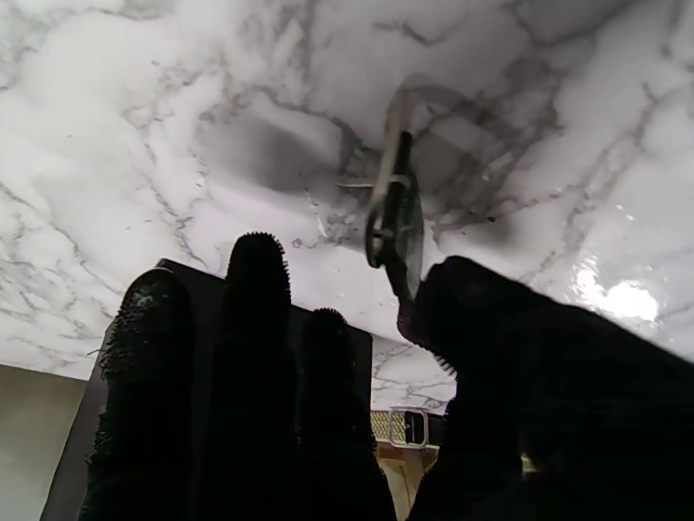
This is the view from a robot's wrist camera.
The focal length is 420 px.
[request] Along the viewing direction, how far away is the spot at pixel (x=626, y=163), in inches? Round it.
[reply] Its depth is about 5 in.
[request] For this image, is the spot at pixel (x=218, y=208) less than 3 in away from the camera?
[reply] no
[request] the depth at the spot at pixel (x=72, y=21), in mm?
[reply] It's 108 mm away.
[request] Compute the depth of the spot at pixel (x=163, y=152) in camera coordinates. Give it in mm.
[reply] 147 mm from the camera.
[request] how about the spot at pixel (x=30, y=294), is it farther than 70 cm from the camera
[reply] no
